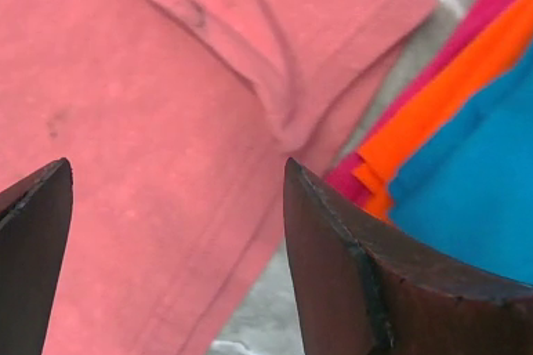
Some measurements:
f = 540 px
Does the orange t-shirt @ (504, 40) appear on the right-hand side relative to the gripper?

yep

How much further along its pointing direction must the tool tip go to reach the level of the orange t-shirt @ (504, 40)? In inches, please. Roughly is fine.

Looks like 3 in.

